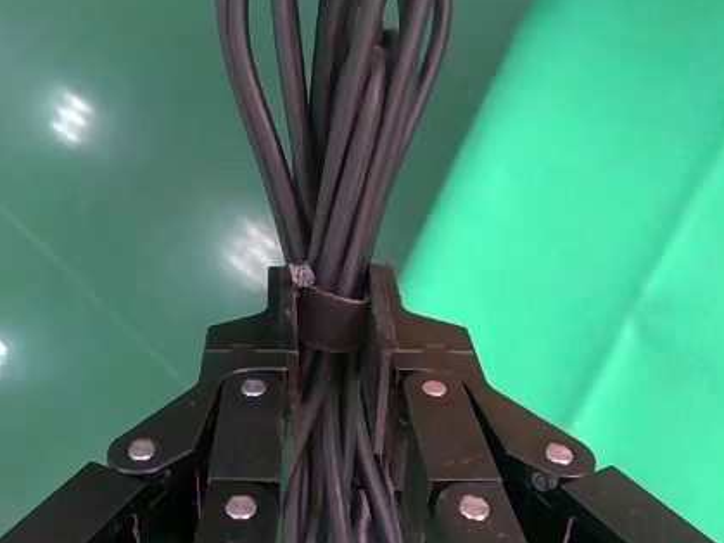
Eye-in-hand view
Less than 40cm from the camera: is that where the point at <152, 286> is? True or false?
false
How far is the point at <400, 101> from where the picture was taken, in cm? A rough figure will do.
15cm
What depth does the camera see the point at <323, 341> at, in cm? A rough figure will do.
16cm
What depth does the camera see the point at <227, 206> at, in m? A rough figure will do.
0.50m
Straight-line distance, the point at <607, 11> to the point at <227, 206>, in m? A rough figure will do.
0.25m
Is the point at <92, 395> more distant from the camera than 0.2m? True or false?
true
